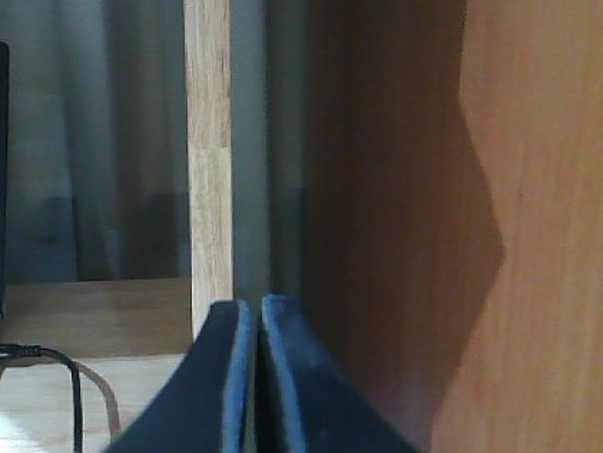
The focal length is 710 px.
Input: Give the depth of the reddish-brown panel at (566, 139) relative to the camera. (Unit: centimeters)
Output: 29.0 centimetres, roughly.
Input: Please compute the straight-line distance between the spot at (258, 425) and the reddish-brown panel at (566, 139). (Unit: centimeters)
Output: I get 22.2 centimetres.
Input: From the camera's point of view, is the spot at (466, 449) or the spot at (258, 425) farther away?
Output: Farther: the spot at (466, 449)
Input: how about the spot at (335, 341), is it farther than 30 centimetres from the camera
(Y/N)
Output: Y
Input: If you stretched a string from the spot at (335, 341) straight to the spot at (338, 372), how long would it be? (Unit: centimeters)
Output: Somewhere around 52.9 centimetres.
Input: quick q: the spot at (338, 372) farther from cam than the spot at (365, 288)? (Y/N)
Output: N
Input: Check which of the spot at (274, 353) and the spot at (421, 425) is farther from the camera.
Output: It's the spot at (421, 425).
